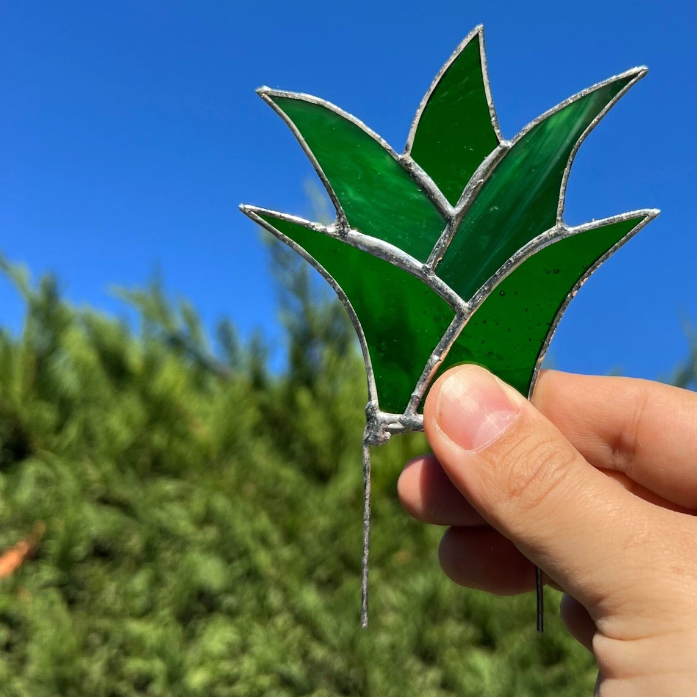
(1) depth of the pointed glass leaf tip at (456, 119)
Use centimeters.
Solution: 16
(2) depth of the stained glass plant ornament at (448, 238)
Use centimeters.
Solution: 16
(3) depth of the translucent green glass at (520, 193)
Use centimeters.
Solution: 16
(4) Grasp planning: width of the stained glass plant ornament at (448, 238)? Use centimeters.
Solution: 7
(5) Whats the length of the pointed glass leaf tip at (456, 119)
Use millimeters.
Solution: 34
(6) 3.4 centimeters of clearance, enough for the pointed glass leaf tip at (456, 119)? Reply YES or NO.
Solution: YES
